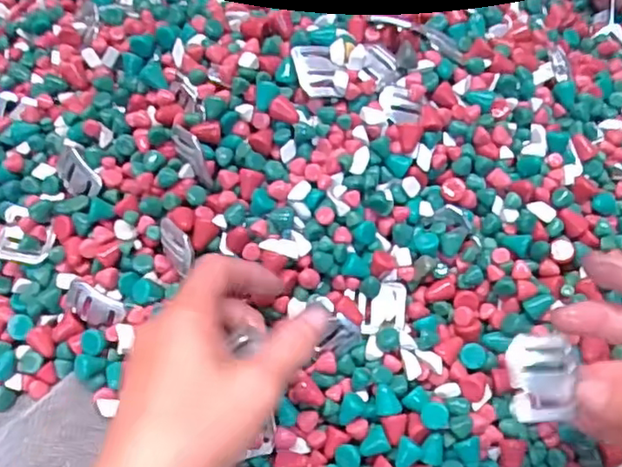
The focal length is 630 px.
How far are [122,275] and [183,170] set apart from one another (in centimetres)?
6.8

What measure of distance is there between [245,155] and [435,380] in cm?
16.3

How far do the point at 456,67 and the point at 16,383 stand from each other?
31.5 cm

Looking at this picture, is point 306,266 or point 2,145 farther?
point 2,145

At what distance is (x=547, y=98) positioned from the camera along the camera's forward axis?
15.51 inches

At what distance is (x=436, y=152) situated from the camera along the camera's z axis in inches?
14.54

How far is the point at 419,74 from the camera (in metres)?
0.373

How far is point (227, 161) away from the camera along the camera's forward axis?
0.359 m

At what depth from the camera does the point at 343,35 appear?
0.378m

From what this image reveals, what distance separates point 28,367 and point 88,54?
19.2 centimetres

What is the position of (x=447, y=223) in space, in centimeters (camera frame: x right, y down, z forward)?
(8.0, -0.6, 36.5)

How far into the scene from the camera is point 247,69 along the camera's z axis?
1.190 ft

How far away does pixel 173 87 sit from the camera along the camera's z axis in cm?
37.2

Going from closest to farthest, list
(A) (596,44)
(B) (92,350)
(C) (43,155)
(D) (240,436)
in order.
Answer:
(D) (240,436), (B) (92,350), (C) (43,155), (A) (596,44)

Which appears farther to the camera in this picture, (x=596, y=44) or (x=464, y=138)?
(x=596, y=44)

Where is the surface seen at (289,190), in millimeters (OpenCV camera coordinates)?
(-12, -24, 353)

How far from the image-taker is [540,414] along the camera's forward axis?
253mm

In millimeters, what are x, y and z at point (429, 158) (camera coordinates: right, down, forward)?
(69, -44, 365)

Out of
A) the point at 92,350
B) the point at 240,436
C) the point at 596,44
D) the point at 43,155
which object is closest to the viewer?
the point at 240,436

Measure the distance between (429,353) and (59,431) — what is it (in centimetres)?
20.0

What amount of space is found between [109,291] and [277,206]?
105mm

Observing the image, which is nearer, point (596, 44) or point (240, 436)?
point (240, 436)

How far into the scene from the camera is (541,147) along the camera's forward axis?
0.378 m
